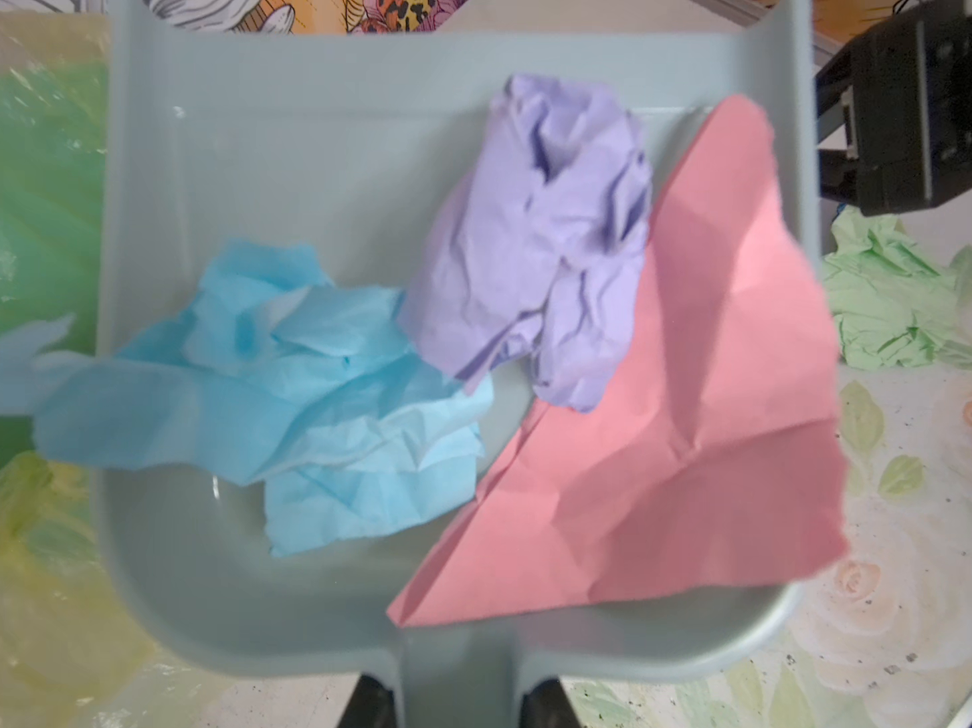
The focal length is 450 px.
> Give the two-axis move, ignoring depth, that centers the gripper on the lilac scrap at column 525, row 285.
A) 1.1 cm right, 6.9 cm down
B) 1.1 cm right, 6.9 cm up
B) 1.1 cm right, 6.9 cm up
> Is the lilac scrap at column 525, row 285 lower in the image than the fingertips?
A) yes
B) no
B) no
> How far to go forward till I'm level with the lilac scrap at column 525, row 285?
1.0 cm.
